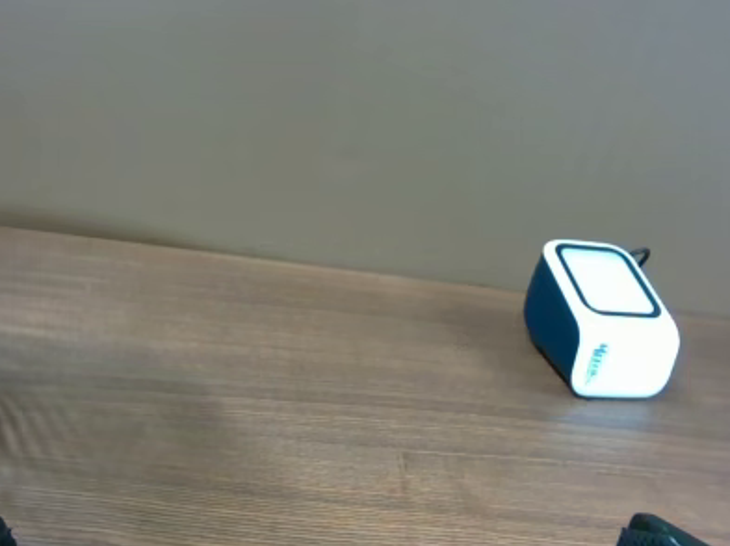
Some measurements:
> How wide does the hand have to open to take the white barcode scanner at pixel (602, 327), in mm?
approx. 117 millimeters
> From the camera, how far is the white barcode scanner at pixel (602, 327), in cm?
approx. 45.6 centimeters
